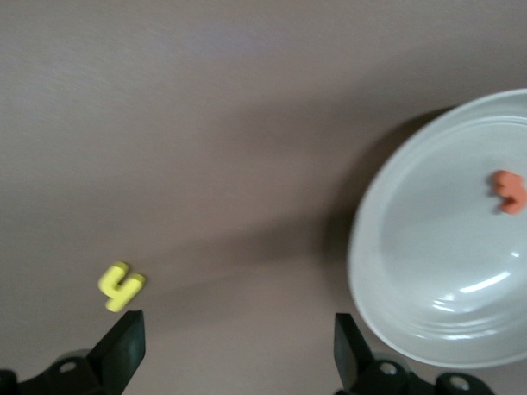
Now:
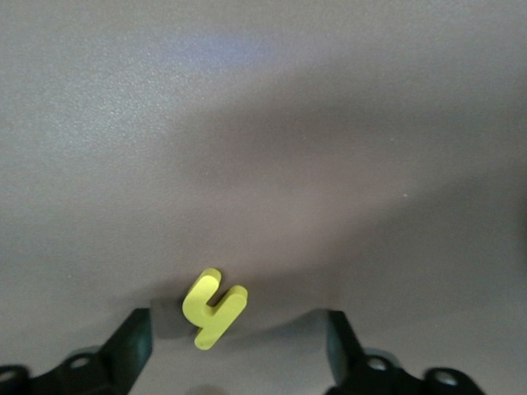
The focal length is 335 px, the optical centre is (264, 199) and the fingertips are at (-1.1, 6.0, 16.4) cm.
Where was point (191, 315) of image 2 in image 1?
[104, 290]
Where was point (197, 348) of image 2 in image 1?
[110, 311]
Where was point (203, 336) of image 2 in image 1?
[113, 303]
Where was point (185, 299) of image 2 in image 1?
[100, 280]
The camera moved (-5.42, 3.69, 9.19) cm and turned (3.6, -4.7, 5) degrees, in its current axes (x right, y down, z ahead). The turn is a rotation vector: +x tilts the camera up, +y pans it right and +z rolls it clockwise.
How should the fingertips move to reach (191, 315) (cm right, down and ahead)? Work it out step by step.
In image 1: (104, 290)
Lens distortion: small
With the camera's turn undone = (104, 290) rotated by (-3.6, 4.7, -5) degrees = (143, 322)
Shift in x = 143 - 191 = -48 px
Pixels from centre = 143 - 264 = -121 px
Depth = (focal length * move right - pixels from centre * move ahead) / shift = (335 * (-5.42) - (-121) * 9.19) / (-48) = (-1815.7 - (-1111.99)) / (-48) = -703.71 / (-48) = 14.7 cm
Right of the camera = (x - centre x) * depth / focal length = (191 - 264) * 14.7 / 335 = -3.2 cm
Down from the camera = (y - centre y) * depth / focal length = (315 - 199) * 14.7 / 335 = 5.1 cm
Offset = (right, down, depth) - fingertips = (-3.2, 5.1, 14.7) - (-1.1, 6.0, 16.4) = (-2.1, -0.9, -1.7) cm
Between the fingers? maybe
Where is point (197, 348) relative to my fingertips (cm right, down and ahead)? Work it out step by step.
In image 1: (110, 311)
Lens distortion: small
With the camera's turn undone = (110, 311) rotated by (-3.6, 4.7, -5) degrees = (150, 343)
Shift in x = 150 - 197 = -47 px
Pixels from centre = 150 - 264 = -114 px
Depth = (focal length * move right - pixels from centre * move ahead) / shift = (335 * (-5.42) - (-114) * 9.19) / (-47) = (-1815.7 - (-1047.66)) / (-47) = -768.04 / (-47) = 16.3 cm
Right of the camera = (x - centre x) * depth / focal length = (197 - 264) * 16.3 / 335 = -3.3 cm
Down from the camera = (y - centre y) * depth / focal length = (348 - 199) * 16.3 / 335 = 7.2 cm
Offset = (right, down, depth) - fingertips = (-3.3, 7.2, 16.3) - (-1.1, 6.0, 16.4) = (-2.2, 1.2, -0.1) cm
Between the fingers? maybe
